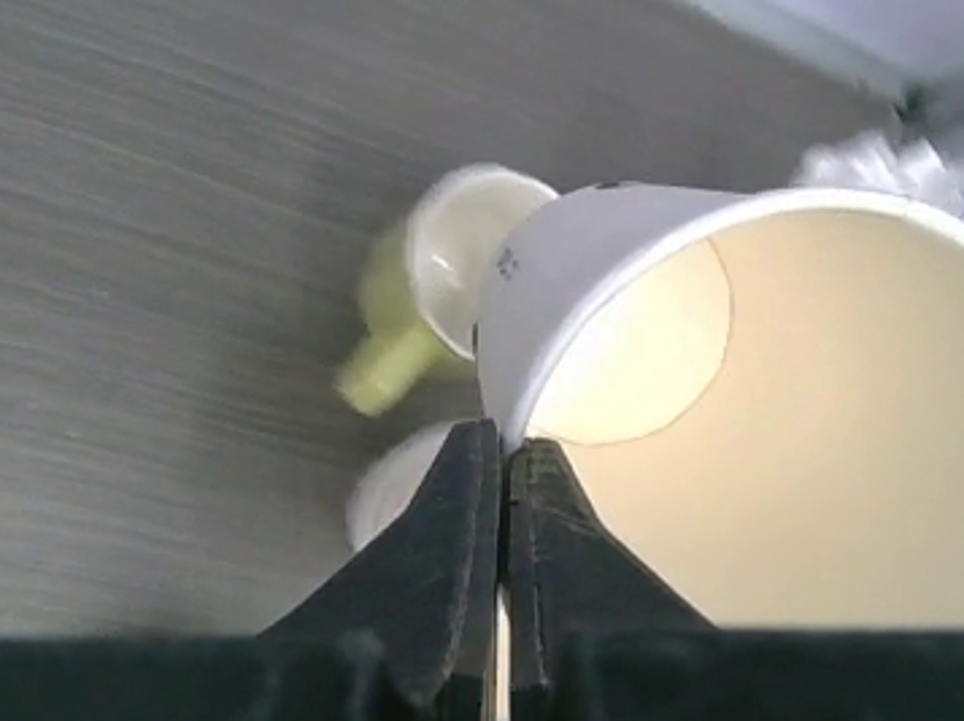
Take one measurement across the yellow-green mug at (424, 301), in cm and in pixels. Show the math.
Real size ≈ 11.5 cm
Edges: (369, 413), (492, 167)
Apparent size = √((492 − 369)² + (413 − 167)²) = 275 px
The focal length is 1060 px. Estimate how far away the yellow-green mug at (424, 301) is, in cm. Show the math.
Distance = focal length × real size / apparent size = 1060 × 11.5 / 275 = 44.3 cm
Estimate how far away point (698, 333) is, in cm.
22.7
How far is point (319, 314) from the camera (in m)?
0.516
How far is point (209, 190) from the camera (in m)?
0.500
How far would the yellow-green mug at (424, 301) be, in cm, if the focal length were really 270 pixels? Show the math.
Distance = focal length × real size / apparent size = 270 × 11.5 / 275 = 11.3 cm
